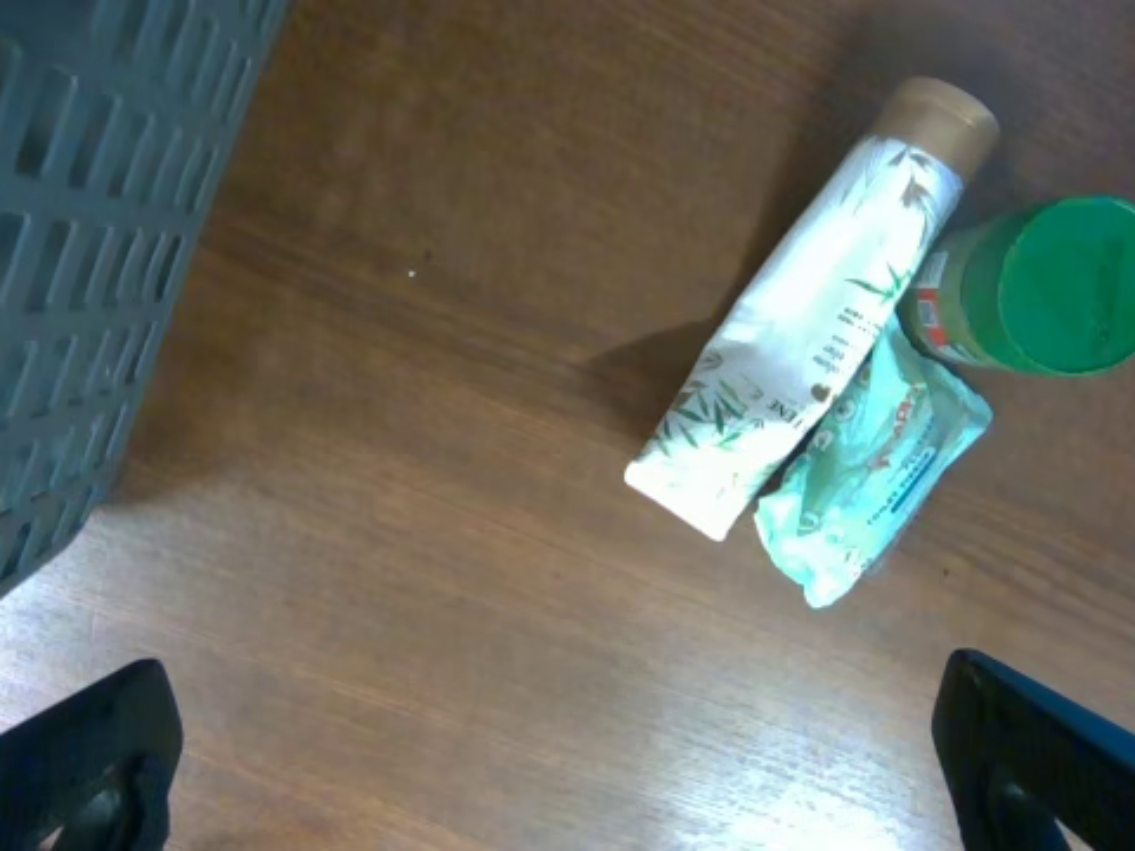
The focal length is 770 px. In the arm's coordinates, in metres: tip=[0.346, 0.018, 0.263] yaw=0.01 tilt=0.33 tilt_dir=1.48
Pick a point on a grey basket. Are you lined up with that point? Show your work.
Grey basket: pixel (22, 121)
Where the gripper would land: (539, 425)
Offset right in the picture ≈ -0.122 m
Offset up in the picture ≈ 0.092 m
Picture right, in the arm's axes = (cos(yaw), sin(yaw)) = (cos(0.01), sin(0.01)) = (1.000, 0.010)
Picture up, in the arm's axes = (-sin(yaw), cos(yaw)) = (-0.010, 1.000)
Move = offset right · picture right + offset up · picture up = -0.122 · (1.000, 0.010) + 0.092 · (-0.010, 1.000) = (-0.123, 0.091) m
Goal = tip + move = (0.346, 0.018) + (-0.123, 0.091) = (0.223, 0.109) m
Length of the move = √((-0.123)² + 0.091²) = 0.153 m
Lined up (within 0.02 m)? 0.153 ≥ 0.02, so no
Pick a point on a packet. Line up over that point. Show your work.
Packet: pixel (909, 417)
Where the gripper would land: (539, 425)
Offset right in the picture ≈ 0.156 m
Offset up in the picture ≈ 0.010 m
Picture right, in the arm's axes = (cos(yaw), sin(yaw)) = (cos(0.01), sin(0.01)) = (1.000, 0.010)
Picture up, in the arm's axes = (-sin(yaw), cos(yaw)) = (-0.010, 1.000)
Move = offset right · picture right + offset up · picture up = 0.156 · (1.000, 0.010) + 0.010 · (-0.010, 1.000) = (0.156, 0.012) m
Goal = tip + move = (0.346, 0.018) + (0.156, 0.012) = (0.502, 0.030) m
Length of the move = √(0.156² + 0.012²) = 0.156 m
Lined up to begin with (within 0.02 m)? 0.156 ≥ 0.02, so no
